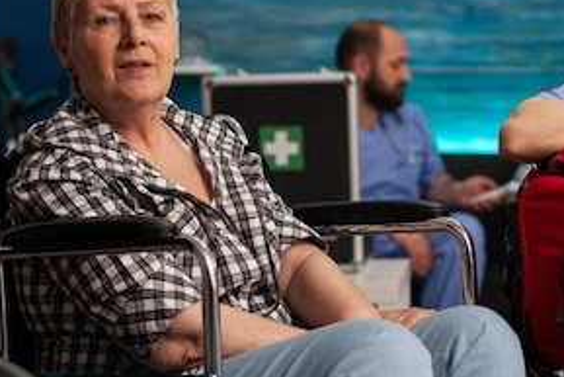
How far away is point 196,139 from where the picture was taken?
230 centimetres

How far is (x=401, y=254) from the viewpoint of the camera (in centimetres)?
435

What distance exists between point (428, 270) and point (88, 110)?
2307 mm

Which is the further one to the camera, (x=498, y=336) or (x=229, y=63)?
(x=229, y=63)

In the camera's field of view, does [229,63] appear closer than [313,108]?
No

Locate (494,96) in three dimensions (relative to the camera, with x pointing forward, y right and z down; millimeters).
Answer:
(5434, 751, -324)

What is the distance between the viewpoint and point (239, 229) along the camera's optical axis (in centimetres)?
222

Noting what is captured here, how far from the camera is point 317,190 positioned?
3.76m

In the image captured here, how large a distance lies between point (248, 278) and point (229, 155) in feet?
0.74

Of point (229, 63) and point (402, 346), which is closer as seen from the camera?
point (402, 346)

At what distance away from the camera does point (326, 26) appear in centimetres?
544

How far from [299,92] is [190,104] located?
1808 mm

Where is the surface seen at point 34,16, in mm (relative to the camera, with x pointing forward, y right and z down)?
(5516, -869, -604)

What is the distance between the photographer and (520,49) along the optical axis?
540cm

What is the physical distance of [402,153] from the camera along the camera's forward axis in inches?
184

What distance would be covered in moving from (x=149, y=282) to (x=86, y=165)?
0.22 metres

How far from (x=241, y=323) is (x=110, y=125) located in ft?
1.19

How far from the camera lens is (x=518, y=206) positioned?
6.75 ft

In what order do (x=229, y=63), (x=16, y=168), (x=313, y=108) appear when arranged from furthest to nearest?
1. (x=229, y=63)
2. (x=313, y=108)
3. (x=16, y=168)

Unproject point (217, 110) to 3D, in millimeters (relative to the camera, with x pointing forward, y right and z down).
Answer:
(3810, -157, -191)

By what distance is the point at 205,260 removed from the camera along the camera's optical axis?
69.0 inches

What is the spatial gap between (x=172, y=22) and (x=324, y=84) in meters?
1.54

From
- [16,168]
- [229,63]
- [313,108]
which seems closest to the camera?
[16,168]
